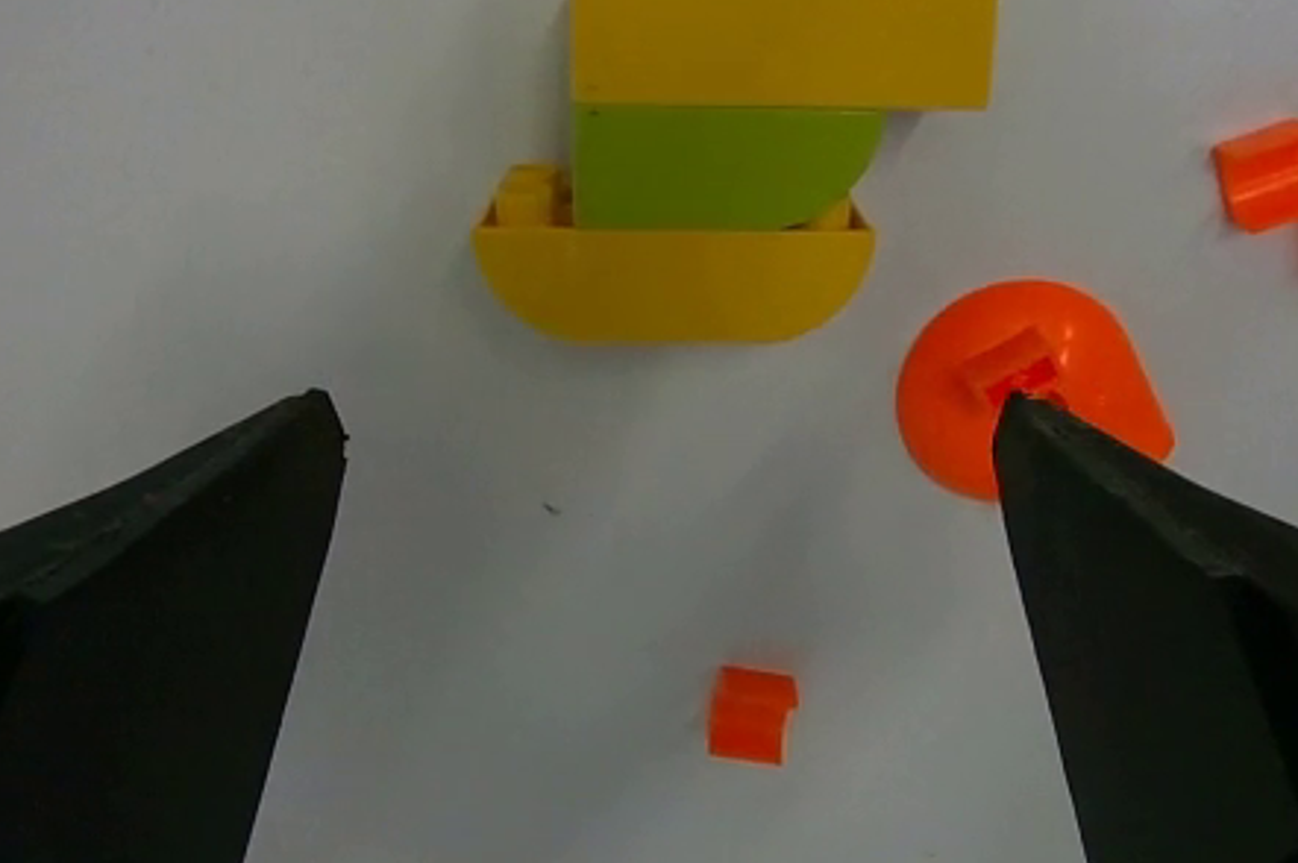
Of the pair the lime-green brick located at <656, 165> and the round orange lego located at <1041, 339>, the one farther out is the round orange lego.
Measured across, the lime-green brick located at <656, 165> comes to 0.018 m.
The distance separating the lime-green brick located at <656, 165> and the round orange lego located at <1041, 339> is roughly 0.081 m.
